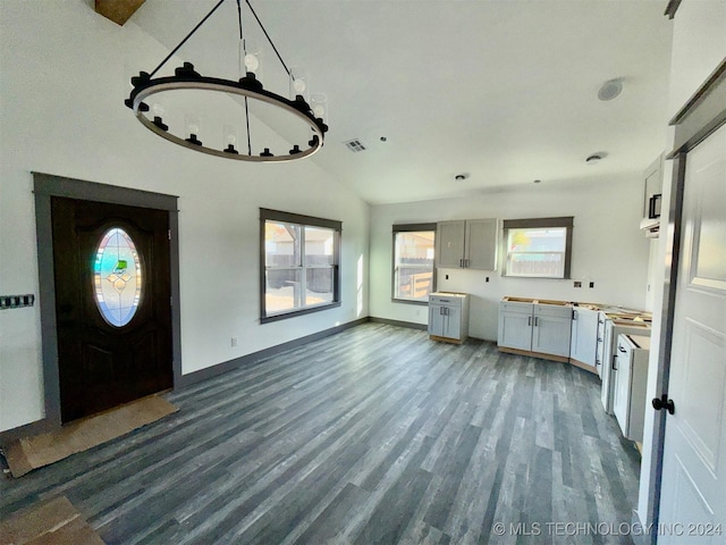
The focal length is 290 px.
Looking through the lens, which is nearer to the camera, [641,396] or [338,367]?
[641,396]

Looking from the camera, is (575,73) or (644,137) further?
(644,137)

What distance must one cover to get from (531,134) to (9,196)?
498cm

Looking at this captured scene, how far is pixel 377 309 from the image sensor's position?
21.7 feet

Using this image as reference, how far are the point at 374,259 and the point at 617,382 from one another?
4.61 meters

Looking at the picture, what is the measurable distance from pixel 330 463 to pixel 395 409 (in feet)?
3.23

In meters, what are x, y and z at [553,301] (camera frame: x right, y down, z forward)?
(3.11, 0.47, 4.75)

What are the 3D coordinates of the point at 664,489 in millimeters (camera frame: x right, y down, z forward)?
(1437, 1036, 1384)

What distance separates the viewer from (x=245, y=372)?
3809 millimetres

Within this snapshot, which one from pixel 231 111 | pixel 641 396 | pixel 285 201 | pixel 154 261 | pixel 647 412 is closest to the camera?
pixel 647 412

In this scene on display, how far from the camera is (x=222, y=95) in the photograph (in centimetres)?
365

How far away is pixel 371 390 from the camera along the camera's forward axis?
134 inches

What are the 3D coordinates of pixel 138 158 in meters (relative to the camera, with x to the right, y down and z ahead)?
(-2.29, -1.17, 2.97)

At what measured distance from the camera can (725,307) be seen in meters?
0.97

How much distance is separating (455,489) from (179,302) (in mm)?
3247

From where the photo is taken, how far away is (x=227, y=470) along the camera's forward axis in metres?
2.12

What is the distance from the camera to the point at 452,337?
17.1ft

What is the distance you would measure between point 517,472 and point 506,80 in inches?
131

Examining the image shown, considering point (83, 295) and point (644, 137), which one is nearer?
point (83, 295)

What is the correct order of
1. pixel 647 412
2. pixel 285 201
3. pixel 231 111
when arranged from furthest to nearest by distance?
pixel 285 201, pixel 231 111, pixel 647 412

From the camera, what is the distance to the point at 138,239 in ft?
9.84

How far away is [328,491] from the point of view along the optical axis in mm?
1954

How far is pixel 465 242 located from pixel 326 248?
2.60m
